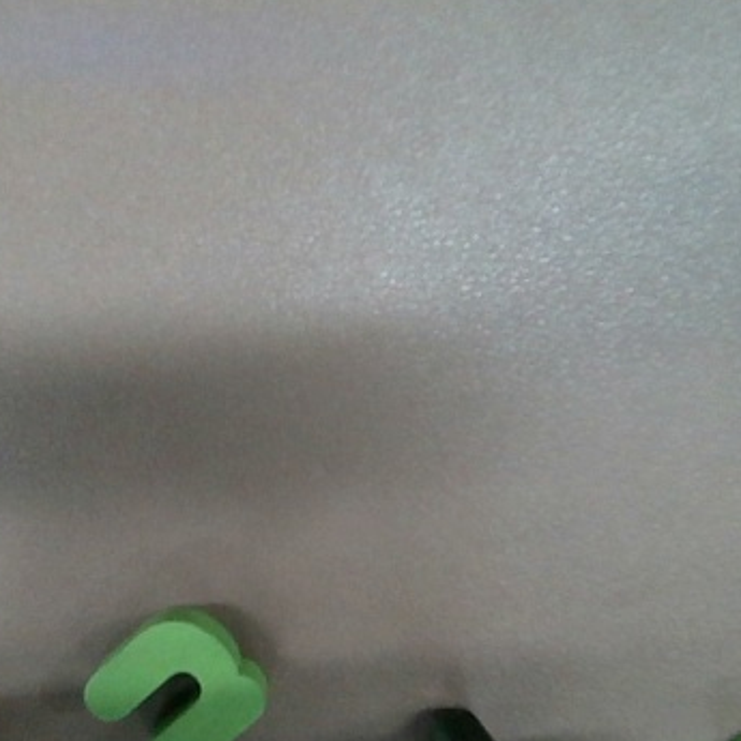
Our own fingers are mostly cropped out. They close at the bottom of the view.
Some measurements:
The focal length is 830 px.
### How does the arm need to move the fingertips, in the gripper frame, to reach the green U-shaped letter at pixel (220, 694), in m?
right 0.006 m, then up 0.019 m, then back 0.028 m

